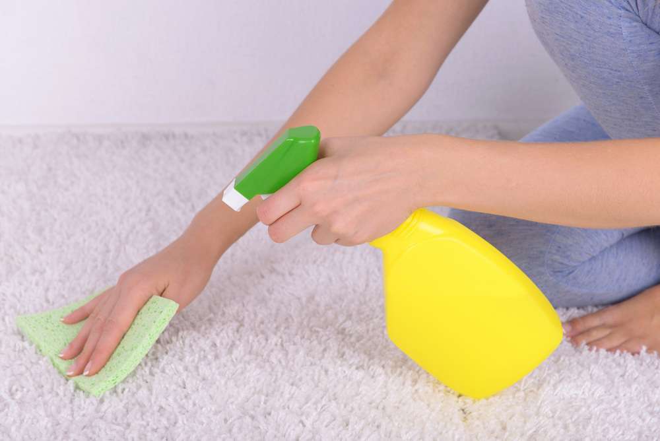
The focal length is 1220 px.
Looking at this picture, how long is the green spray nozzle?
8.7 cm

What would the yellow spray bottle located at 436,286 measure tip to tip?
27.5 cm

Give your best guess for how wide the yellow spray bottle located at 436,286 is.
10.8 cm

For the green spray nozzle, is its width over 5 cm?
no

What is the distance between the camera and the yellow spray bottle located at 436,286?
96.1 cm

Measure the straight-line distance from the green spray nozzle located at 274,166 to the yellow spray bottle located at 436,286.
17.0 cm

